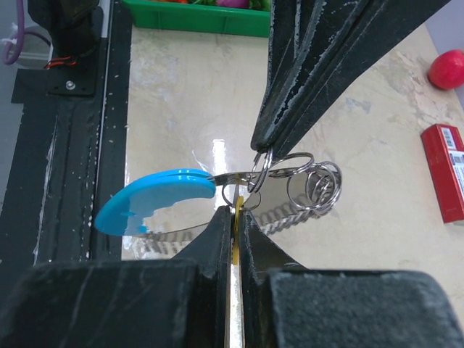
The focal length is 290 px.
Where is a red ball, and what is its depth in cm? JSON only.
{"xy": [445, 74], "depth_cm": 59.8}
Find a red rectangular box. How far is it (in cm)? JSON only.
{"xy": [444, 146], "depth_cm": 52.0}
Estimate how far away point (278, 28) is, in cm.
11.9
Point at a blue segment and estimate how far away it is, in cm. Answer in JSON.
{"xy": [155, 191], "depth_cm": 13.0}
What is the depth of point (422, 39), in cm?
69.0
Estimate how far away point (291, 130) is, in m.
0.106
